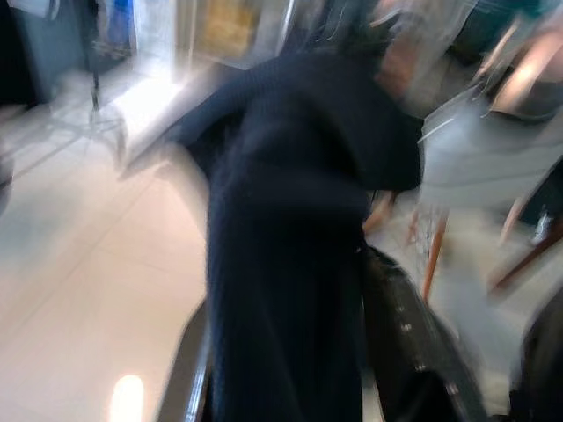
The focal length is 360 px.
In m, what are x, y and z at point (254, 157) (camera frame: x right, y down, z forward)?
(-0.007, -0.012, 0.080)

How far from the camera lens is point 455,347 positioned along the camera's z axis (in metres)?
0.07

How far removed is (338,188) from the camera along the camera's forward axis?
0.09 m

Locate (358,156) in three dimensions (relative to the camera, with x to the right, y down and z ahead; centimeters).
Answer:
(1.9, -1.4, 9.2)

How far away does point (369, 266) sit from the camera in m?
0.09

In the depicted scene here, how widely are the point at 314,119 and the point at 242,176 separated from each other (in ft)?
0.09

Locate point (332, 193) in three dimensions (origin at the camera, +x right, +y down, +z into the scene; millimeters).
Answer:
(12, -4, 87)

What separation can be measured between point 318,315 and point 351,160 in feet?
0.13

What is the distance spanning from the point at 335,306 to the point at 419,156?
0.06 m

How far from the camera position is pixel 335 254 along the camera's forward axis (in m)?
0.09

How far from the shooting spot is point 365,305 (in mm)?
90

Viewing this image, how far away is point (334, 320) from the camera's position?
0.302ft

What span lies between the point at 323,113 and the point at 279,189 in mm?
25

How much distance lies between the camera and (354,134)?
0.305 ft

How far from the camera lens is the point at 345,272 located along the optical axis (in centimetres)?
9.4

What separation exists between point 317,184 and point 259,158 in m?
0.02

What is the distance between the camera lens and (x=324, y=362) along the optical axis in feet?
0.30
